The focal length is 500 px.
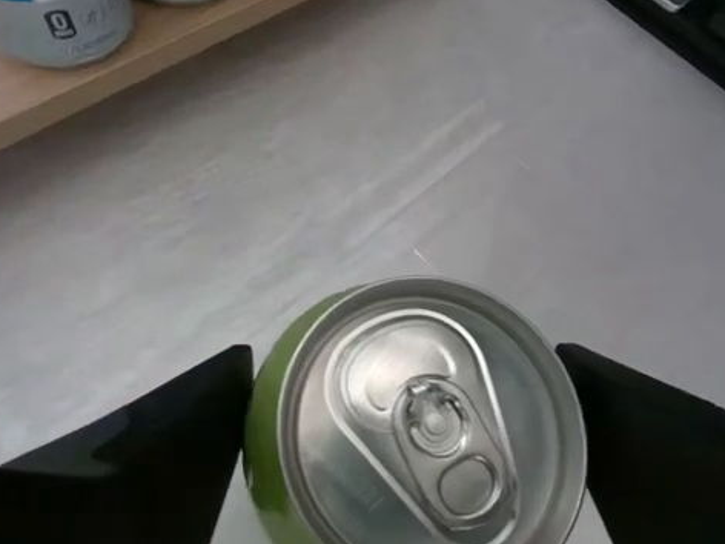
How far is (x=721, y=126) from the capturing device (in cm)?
31.2

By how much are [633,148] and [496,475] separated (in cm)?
26.2

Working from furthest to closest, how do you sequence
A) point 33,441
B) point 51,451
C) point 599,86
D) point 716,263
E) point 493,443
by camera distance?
point 599,86
point 716,263
point 33,441
point 493,443
point 51,451

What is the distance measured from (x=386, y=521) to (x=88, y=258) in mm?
177

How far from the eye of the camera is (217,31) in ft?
0.72

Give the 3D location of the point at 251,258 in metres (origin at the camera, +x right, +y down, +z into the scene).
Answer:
(-0.050, -0.006, 0.221)

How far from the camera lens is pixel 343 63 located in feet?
0.92

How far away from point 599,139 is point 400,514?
0.27 metres

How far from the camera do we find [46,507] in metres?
0.05

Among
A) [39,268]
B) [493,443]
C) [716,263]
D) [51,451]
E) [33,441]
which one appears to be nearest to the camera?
[51,451]

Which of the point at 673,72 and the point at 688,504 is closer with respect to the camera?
the point at 688,504

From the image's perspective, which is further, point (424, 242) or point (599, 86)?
point (599, 86)

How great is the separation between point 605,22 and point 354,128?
20.5 cm

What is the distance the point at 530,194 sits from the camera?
0.26 m

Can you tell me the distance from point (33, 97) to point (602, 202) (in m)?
0.27

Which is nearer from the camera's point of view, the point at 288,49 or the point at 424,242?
the point at 424,242

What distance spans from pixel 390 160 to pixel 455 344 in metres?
0.17

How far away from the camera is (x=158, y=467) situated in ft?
0.22

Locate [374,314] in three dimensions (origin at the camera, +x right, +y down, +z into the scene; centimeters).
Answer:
(0.2, 0.9, 10.2)

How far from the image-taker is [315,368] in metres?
0.10

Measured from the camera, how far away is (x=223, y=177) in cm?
23.6

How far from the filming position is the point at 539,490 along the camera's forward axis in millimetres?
94

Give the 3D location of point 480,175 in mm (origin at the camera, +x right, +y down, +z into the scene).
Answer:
(61, -50, 263)
